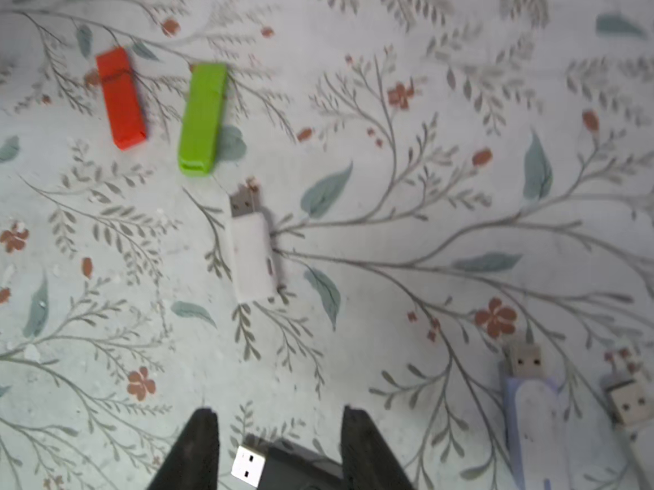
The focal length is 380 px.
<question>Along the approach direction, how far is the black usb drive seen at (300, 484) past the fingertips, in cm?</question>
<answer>3.1 cm</answer>
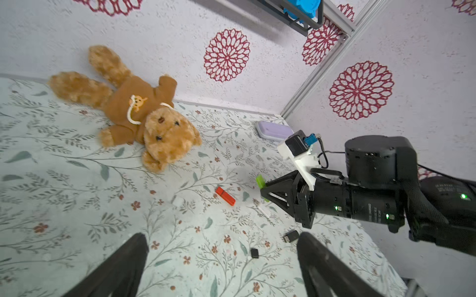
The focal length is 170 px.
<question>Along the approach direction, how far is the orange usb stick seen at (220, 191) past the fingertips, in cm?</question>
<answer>26.3 cm</answer>
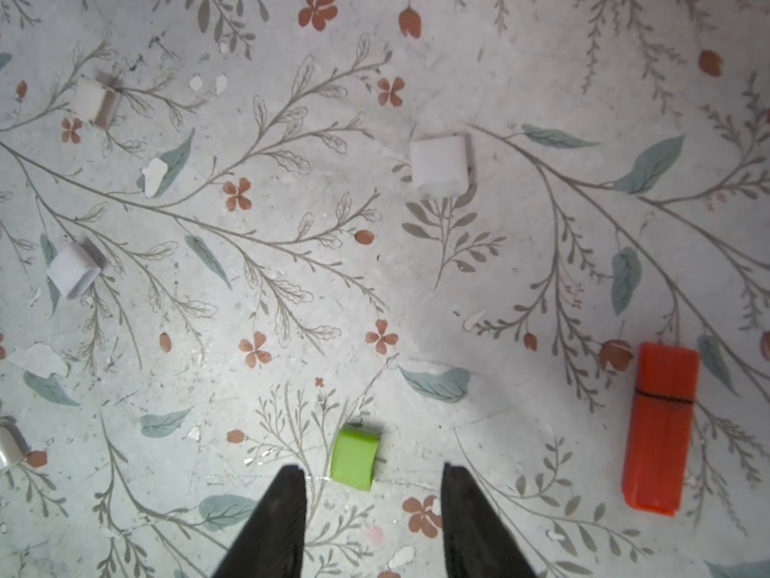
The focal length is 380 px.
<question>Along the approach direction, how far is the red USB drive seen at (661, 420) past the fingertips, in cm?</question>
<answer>3.8 cm</answer>
